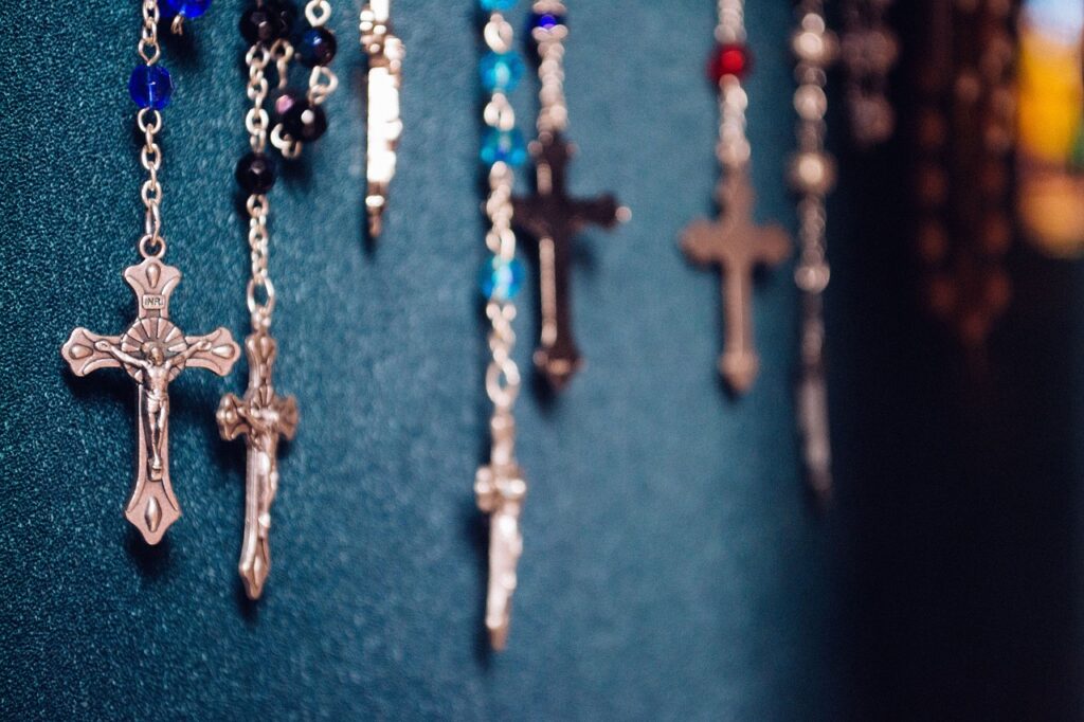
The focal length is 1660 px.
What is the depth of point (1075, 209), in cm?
35.5
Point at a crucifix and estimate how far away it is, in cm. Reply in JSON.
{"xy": [151, 378], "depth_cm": 23.8}
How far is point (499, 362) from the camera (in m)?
0.275
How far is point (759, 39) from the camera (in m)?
0.316
